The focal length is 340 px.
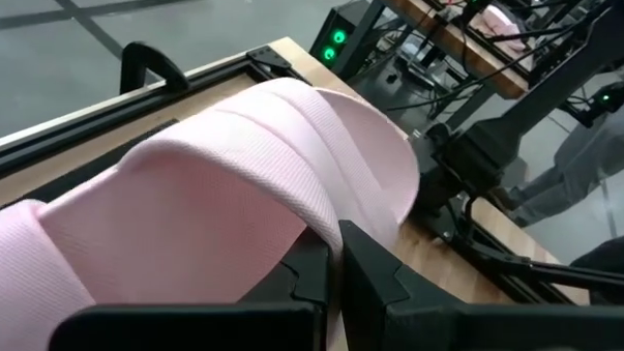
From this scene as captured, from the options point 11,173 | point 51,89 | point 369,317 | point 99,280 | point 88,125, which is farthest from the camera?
point 51,89

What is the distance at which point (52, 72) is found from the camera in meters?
1.506

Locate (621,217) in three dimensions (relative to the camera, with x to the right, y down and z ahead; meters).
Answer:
(2.711, 0.373, 2.949)

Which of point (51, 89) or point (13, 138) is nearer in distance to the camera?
point (13, 138)

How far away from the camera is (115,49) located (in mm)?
1776

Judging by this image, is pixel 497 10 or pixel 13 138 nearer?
pixel 13 138

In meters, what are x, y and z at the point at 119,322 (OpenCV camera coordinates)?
(-0.019, 0.015, 0.032)

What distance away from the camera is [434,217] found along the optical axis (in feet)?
1.754

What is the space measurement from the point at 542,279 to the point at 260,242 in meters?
0.524

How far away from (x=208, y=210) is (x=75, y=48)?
6.610ft

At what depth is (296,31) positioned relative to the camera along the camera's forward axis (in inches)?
109.82

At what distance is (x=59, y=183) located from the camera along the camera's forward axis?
33.8 cm

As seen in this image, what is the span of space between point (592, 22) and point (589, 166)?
5.488 feet

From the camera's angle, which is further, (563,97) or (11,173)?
(563,97)

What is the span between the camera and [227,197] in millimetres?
136

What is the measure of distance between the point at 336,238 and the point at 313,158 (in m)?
0.027

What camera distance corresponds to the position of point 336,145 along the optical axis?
0.123m

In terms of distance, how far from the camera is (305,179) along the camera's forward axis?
3.73 inches

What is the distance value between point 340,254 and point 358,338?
0.067 feet

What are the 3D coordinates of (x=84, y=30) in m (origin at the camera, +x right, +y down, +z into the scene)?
(-1.217, -0.774, 1.762)

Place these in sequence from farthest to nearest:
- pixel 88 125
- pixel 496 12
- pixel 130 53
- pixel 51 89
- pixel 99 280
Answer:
pixel 496 12 → pixel 51 89 → pixel 130 53 → pixel 88 125 → pixel 99 280

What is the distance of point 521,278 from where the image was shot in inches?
21.04

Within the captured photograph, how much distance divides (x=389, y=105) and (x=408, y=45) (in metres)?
0.894
